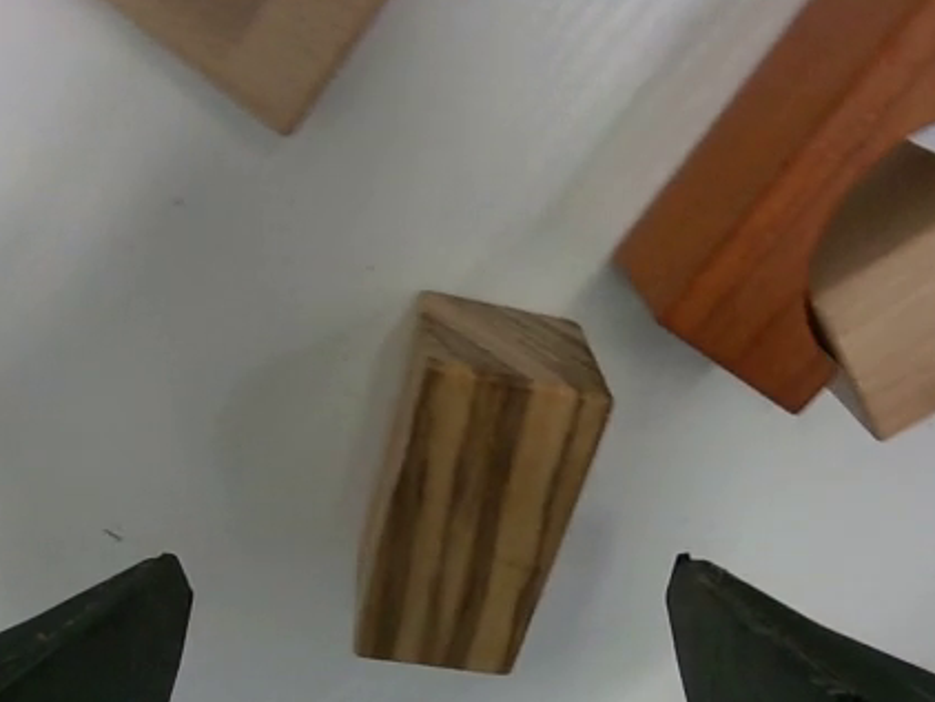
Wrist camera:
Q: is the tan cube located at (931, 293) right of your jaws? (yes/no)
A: yes
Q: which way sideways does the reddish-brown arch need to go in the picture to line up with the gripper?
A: left
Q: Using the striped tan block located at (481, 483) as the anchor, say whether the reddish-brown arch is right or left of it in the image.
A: right
